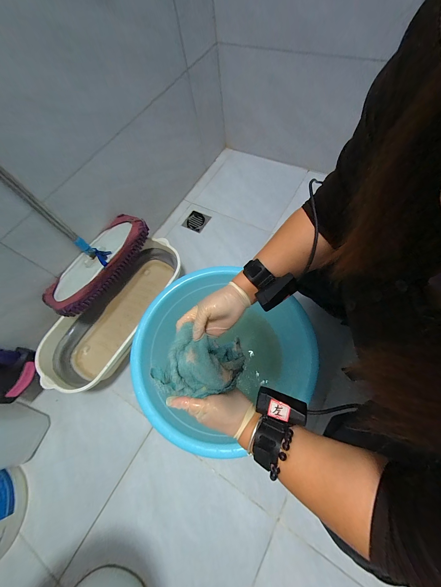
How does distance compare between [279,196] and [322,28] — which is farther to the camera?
[279,196]

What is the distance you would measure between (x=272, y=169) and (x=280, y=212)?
0.847 feet

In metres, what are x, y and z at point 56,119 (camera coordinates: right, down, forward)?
(-0.383, -0.407, 0.521)

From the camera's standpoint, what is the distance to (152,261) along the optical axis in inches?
33.94

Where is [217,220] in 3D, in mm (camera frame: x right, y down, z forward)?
(-12, -313, 957)

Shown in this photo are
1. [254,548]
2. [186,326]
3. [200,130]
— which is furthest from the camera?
[200,130]

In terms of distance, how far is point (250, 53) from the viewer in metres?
0.796

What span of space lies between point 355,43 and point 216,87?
0.443m

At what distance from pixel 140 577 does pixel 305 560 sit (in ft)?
1.274

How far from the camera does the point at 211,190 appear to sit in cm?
104.5

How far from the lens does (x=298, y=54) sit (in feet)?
2.428

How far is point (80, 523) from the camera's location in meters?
0.566

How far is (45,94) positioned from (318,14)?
0.719 m

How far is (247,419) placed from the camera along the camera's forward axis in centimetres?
32.7

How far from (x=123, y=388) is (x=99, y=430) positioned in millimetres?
127

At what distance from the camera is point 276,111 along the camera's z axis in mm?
856

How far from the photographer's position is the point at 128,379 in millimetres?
731

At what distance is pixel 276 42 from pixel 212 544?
1449 mm

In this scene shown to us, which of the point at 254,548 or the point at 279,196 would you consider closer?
the point at 254,548

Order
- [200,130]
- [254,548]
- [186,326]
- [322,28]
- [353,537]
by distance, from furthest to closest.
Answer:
[200,130] → [322,28] → [254,548] → [186,326] → [353,537]

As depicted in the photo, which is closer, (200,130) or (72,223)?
(72,223)

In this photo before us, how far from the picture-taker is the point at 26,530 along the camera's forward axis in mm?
601

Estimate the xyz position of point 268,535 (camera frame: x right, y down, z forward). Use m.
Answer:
(0.115, 0.576, 0.530)
